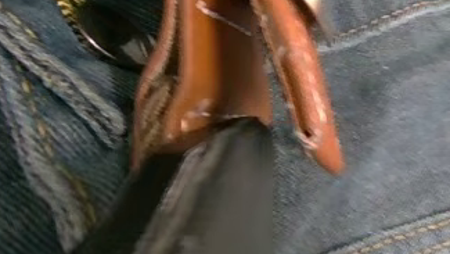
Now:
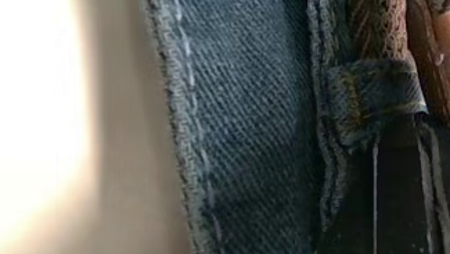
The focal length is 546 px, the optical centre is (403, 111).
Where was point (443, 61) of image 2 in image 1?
moved
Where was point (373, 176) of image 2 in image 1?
on the gripper
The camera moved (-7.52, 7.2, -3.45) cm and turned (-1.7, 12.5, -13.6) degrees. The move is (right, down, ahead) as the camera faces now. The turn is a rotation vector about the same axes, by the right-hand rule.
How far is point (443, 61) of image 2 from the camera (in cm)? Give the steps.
Match in image 1: it moved, so can't triangulate
Estimated depth: about 8.1 cm
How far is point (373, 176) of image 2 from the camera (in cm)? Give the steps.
Match in image 1: it moves with the camera, so can't triangulate
Estimated depth: about 7.2 cm
